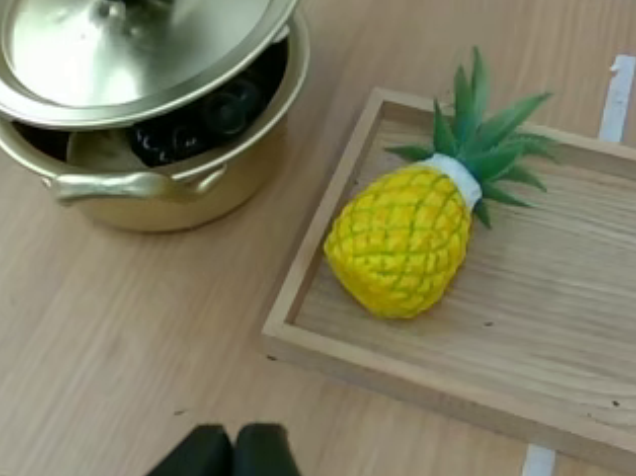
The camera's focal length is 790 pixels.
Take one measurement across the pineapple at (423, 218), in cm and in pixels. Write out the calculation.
Real span ≈ 12.6 cm
Edge pixels: (356, 297), (525, 100)
Span in the image = sqrt((525 - 356)^2 + (297 - 100)^2) = 260 px
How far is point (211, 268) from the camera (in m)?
0.405
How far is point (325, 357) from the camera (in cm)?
35.4
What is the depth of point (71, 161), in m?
0.383
